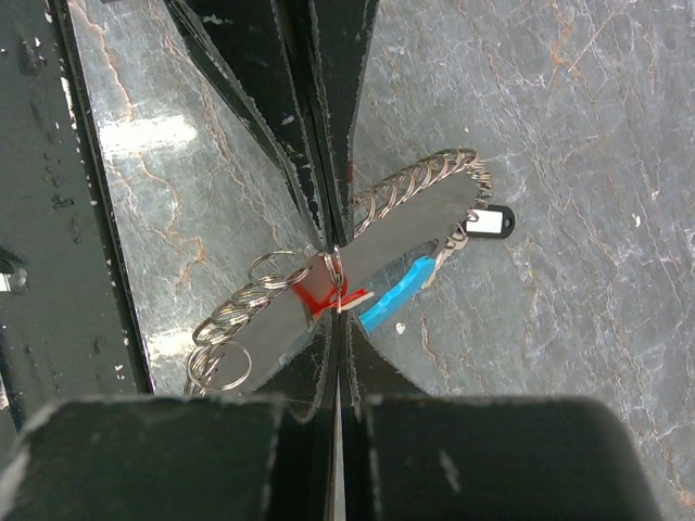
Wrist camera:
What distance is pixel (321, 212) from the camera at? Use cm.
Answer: Roughly 12.6 cm.
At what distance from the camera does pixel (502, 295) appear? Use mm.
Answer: Roughly 288 mm.
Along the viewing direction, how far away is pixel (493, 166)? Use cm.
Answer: Roughly 28.3 cm.
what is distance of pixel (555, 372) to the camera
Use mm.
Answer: Roughly 302 mm.
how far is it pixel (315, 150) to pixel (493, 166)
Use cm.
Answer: Roughly 20.5 cm.
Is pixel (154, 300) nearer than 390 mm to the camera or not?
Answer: Yep.
